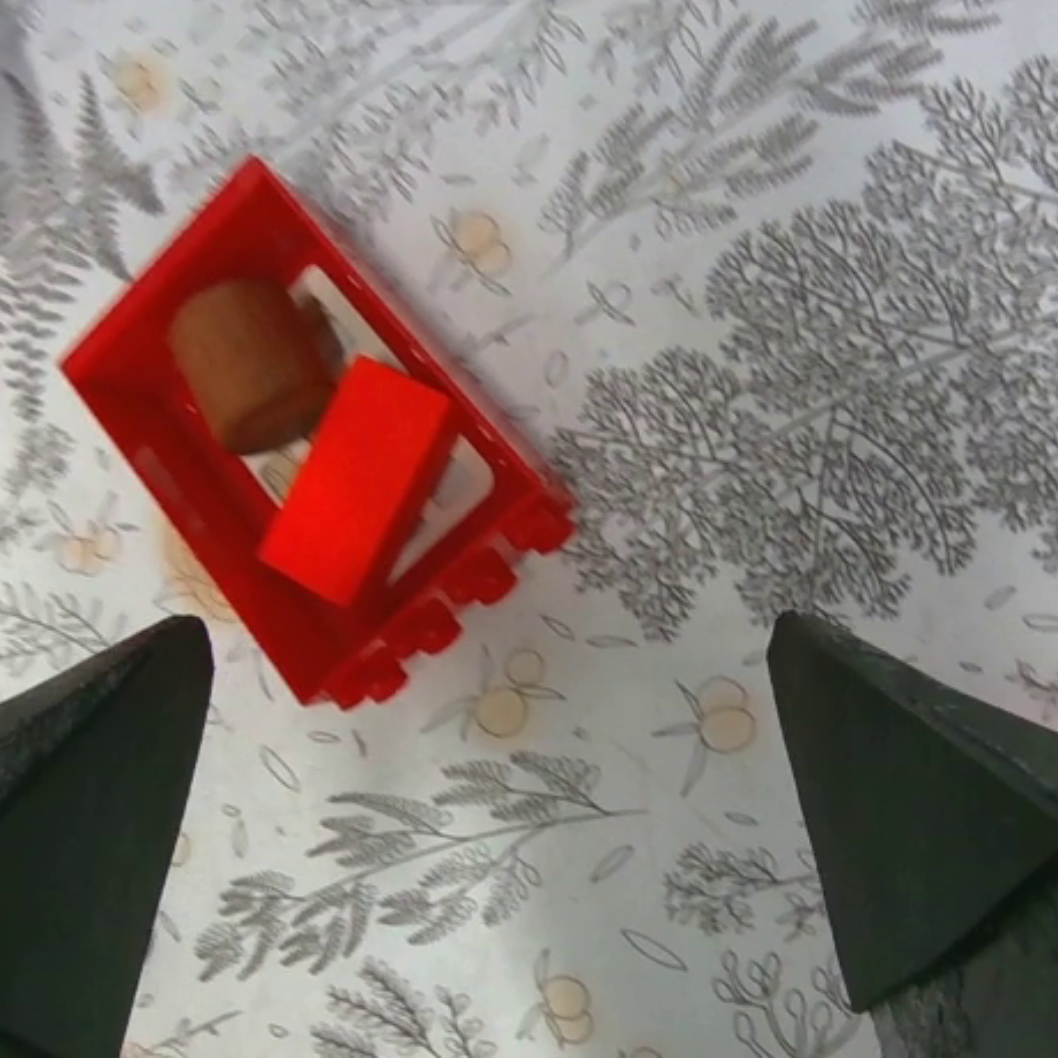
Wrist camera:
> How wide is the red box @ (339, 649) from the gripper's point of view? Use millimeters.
65 mm
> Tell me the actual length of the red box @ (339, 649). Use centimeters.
9.9 cm
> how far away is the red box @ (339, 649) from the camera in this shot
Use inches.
8.2 in
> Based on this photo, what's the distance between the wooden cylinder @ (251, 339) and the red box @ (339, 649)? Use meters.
0.068 m
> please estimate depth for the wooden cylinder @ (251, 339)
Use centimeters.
20.8 cm
